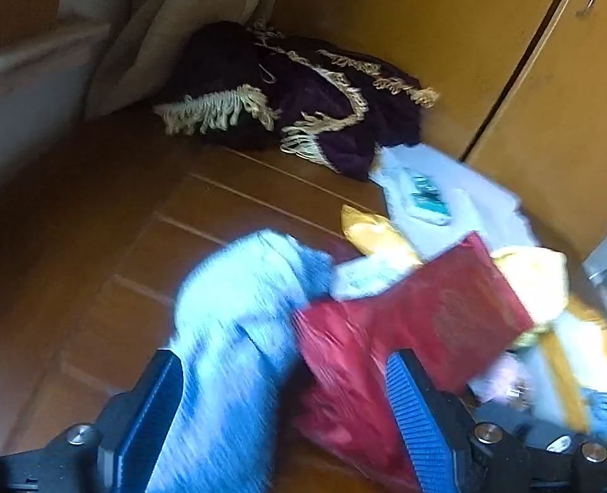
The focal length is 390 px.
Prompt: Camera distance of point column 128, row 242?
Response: I'd say 0.222 m.

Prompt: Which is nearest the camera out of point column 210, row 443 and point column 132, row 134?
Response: That's point column 210, row 443.

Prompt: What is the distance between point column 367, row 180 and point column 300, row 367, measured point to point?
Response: Somewhere around 0.288 m.

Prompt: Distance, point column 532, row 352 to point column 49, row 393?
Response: About 0.331 m apart.

